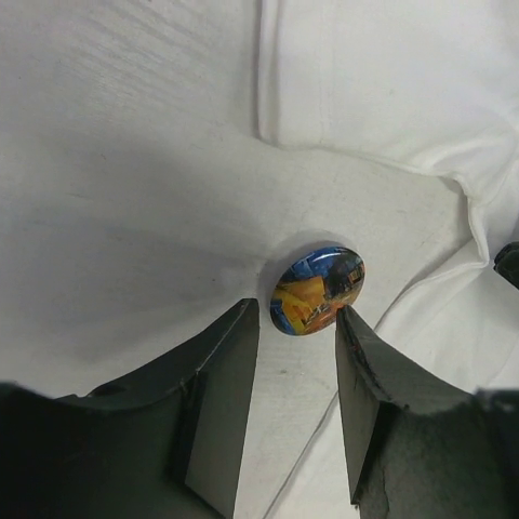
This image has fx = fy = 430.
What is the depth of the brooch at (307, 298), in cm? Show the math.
Physical span ≈ 4.2 cm
Endpoints: (278, 328), (354, 252)
Span in pixels = √((354 - 278)² + (328 - 252)²) = 107 px
Depth = focal length × physical span / span in pixels = 430 × 4.2 / 107 = 16.9 cm
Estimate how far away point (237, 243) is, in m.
0.14
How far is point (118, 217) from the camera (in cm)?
12.1
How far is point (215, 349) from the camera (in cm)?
9.7
